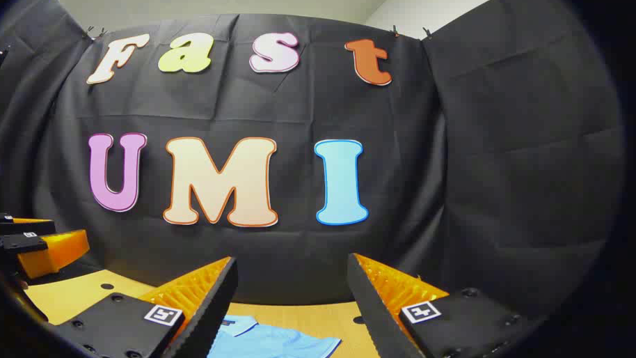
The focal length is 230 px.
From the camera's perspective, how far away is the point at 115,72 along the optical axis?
0.48m

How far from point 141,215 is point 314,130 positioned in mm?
656

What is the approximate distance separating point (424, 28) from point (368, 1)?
908 millimetres

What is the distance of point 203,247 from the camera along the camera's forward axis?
0.57m

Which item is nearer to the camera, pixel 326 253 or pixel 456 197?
pixel 326 253

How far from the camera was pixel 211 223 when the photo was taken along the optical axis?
0.58 meters

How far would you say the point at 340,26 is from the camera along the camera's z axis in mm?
844

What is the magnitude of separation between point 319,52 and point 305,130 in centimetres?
41.9

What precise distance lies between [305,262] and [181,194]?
1.428 feet

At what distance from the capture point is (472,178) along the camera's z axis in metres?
0.70

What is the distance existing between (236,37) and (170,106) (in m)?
0.44

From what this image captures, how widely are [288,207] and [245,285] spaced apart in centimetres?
32.2

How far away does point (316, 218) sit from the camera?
665 millimetres

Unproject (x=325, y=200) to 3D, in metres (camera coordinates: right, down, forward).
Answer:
(0.023, 0.074, 0.680)

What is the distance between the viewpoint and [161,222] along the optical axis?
0.56m

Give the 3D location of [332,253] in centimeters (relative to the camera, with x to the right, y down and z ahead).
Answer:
(5.1, 26.8, 66.7)

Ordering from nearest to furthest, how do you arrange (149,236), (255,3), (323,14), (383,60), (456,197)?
(149,236)
(456,197)
(383,60)
(255,3)
(323,14)

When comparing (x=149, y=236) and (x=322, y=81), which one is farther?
(x=322, y=81)

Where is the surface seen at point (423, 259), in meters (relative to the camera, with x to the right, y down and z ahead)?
(0.414, 0.359, 0.748)

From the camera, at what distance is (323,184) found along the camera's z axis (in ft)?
2.26

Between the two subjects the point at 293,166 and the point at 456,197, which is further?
the point at 456,197

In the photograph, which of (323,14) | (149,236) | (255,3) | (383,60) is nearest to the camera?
(149,236)

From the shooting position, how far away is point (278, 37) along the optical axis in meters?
0.74
